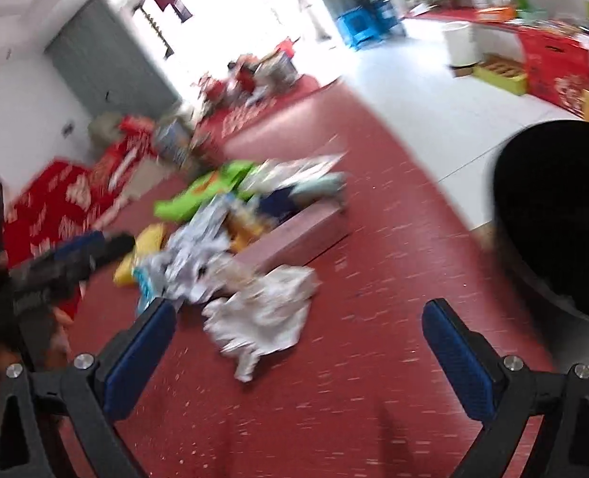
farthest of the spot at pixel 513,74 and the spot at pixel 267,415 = the spot at pixel 513,74
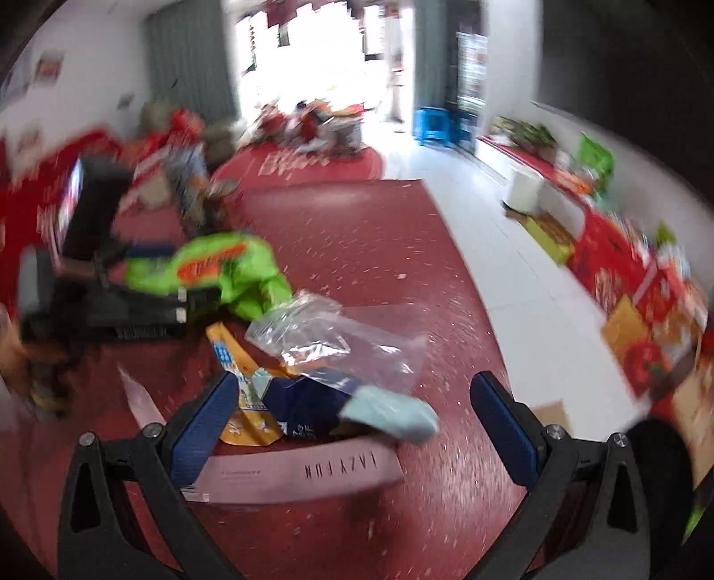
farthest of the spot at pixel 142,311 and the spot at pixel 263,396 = the spot at pixel 263,396
